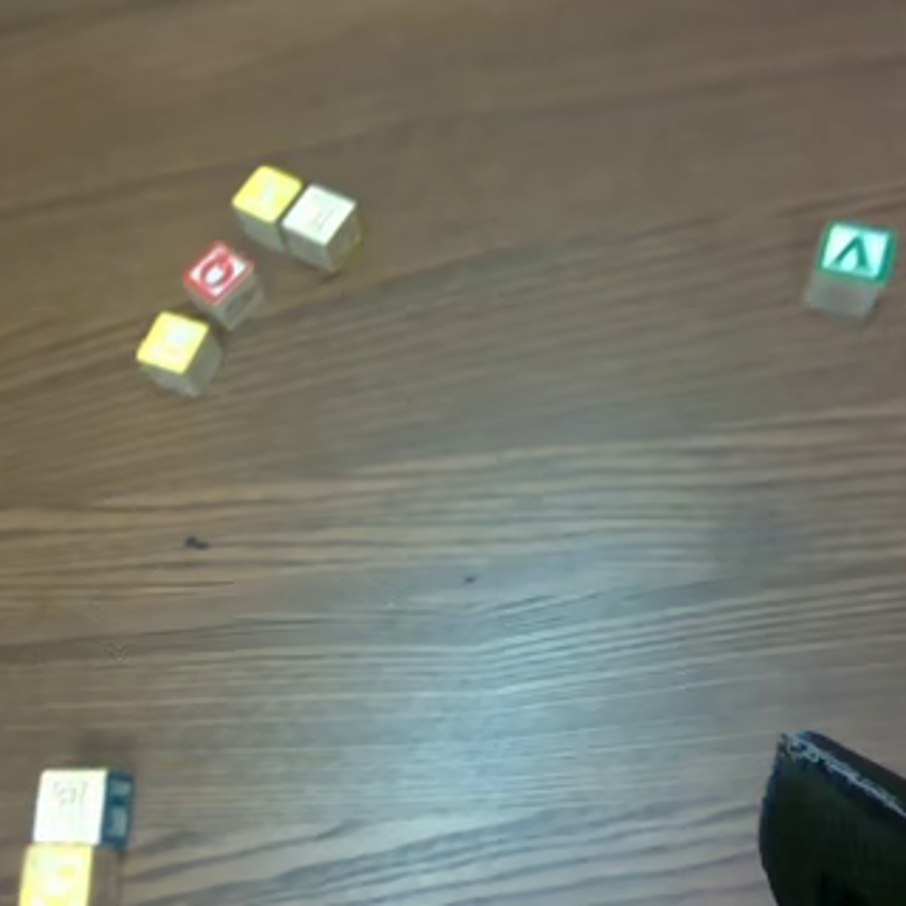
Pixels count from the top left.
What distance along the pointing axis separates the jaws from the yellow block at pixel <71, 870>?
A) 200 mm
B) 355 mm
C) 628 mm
A)
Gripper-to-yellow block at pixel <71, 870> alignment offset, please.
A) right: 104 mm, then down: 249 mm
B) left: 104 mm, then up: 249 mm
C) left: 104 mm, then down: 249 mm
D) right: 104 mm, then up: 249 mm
C)
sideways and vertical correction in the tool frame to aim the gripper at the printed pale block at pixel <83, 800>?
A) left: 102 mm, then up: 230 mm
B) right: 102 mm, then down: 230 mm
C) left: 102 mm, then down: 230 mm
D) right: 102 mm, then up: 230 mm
C)
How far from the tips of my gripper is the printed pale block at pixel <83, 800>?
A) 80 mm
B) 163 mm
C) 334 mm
C)
